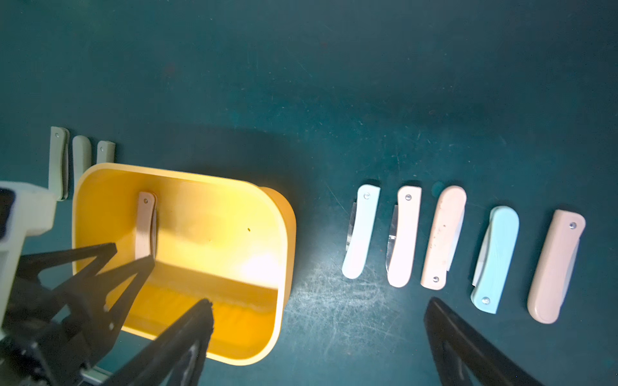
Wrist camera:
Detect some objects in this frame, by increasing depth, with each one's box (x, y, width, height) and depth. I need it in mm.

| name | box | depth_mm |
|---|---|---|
| light blue folding knife | [471, 206, 48, 108] | 208 |
| yellow plastic bin | [72, 163, 224, 202] | 270 |

